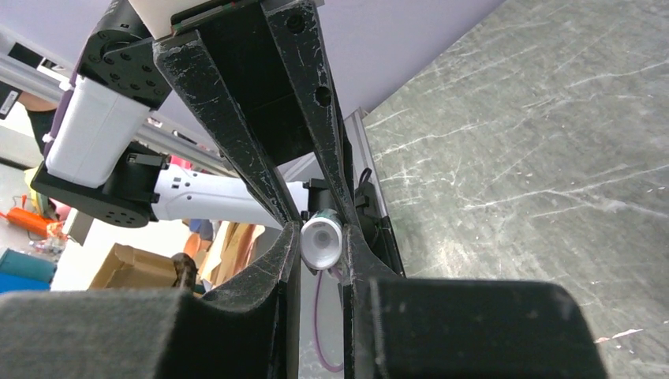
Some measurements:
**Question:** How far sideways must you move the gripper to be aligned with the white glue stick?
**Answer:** 0.2 centimetres to the left

